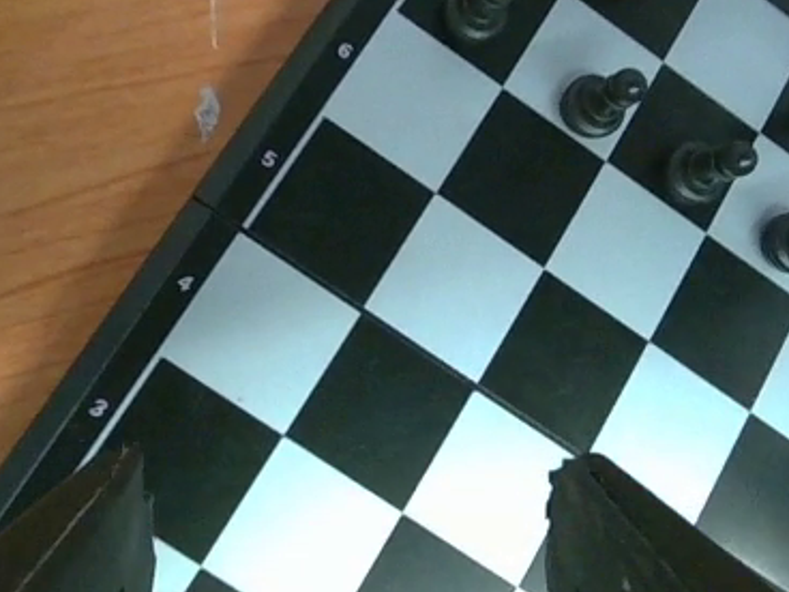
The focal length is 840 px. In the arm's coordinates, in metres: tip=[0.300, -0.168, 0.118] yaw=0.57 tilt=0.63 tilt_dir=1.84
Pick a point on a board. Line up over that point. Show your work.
Board: at (421, 294)
Going straight down, the gripper lands at: (266, 431)
Offset right in the picture ≈ 0.035 m
Offset up in the picture ≈ 0.029 m
Picture right, in the arm's axes = (cos(yaw), sin(yaw)) = (cos(0.57), sin(0.57)) = (0.842, 0.540)
Picture up, in the arm's axes = (-sin(yaw), cos(yaw)) = (-0.540, 0.842)
Move = offset right × picture right + offset up × picture up = 0.035 × (0.842, 0.540) + 0.029 × (-0.540, 0.842) = (0.014, 0.043) m
New position = tip + move = (0.300, -0.168) + (0.014, 0.043) = (0.314, -0.125) m
Distance to move = √(0.014² + 0.043²) = 0.045 m
Already lined up (within 0.02 m)? 0.045 ≥ 0.02, so no
